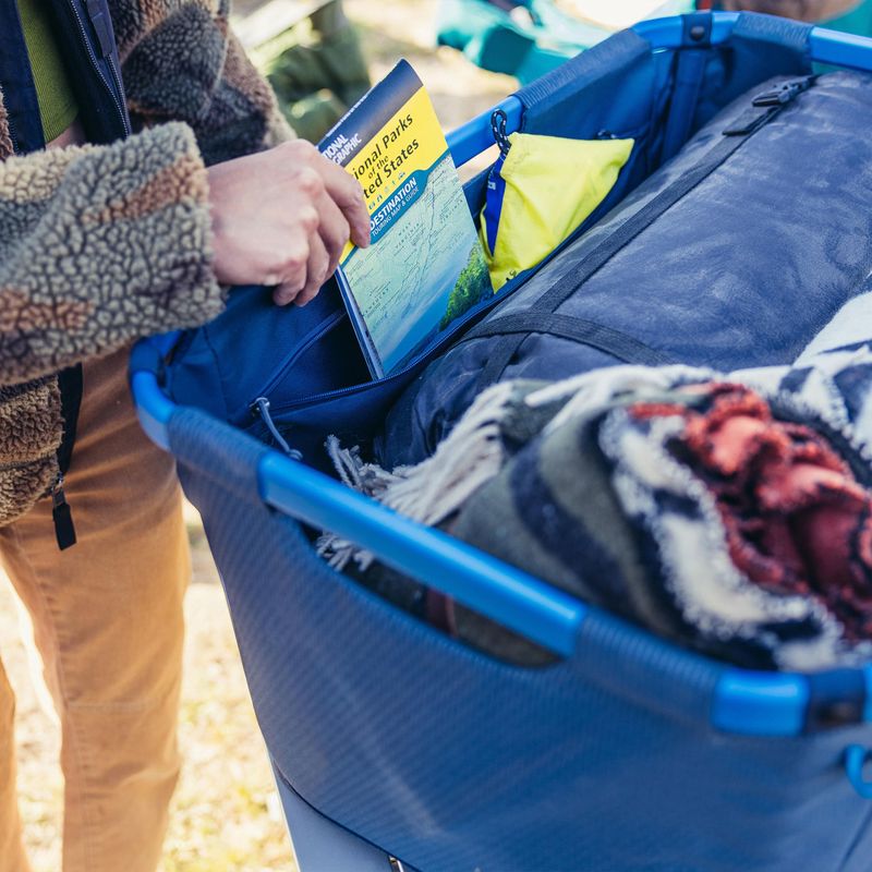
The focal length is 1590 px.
depth check: the black buckle at pixel 782,94 vs the point at 564,295, which is farther
The black buckle at pixel 782,94.

depth check: the black webbing strap at pixel 630,233 vs the point at 776,573, which is farther
The black webbing strap at pixel 630,233.

depth check: the guidebook at pixel 406,225 vs the point at 644,508, which is farther
The guidebook at pixel 406,225.

